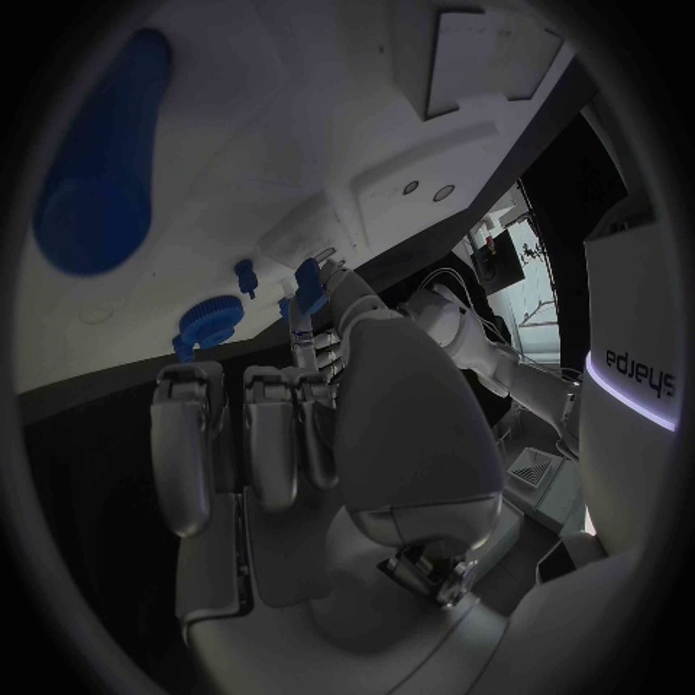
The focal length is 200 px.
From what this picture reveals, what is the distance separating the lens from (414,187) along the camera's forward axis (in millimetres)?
120

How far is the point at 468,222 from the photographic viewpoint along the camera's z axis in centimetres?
30.2

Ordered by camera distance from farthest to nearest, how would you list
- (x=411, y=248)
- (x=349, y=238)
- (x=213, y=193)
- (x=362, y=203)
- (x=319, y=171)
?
(x=411, y=248)
(x=349, y=238)
(x=362, y=203)
(x=319, y=171)
(x=213, y=193)

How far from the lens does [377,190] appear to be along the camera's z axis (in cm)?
10.8

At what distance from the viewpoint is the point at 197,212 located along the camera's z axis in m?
0.07

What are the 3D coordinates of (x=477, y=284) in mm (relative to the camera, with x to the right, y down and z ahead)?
(1010, -376, 1236)

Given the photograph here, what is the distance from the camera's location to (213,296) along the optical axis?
5.23 inches

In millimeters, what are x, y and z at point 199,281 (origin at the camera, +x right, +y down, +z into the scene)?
(-96, -35, 107)

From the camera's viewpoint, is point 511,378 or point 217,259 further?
point 511,378

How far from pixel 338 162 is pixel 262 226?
52mm

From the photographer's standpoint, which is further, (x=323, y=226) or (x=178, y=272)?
(x=323, y=226)

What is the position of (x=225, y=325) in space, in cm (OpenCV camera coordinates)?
(-10.3, -1.5, 15.2)

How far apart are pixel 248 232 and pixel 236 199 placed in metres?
0.03

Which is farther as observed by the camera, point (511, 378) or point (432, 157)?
point (511, 378)

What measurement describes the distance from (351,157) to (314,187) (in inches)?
0.95

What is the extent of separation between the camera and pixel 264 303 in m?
0.21

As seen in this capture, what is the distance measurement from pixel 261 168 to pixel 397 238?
18.3 centimetres

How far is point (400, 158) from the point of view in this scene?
96 millimetres

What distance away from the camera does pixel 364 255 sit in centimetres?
22.5

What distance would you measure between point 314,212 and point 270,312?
0.17 m

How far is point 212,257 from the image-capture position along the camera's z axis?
9.7 cm

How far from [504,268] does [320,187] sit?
172.8 centimetres

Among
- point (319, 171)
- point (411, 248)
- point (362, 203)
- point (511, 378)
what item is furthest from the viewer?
point (511, 378)
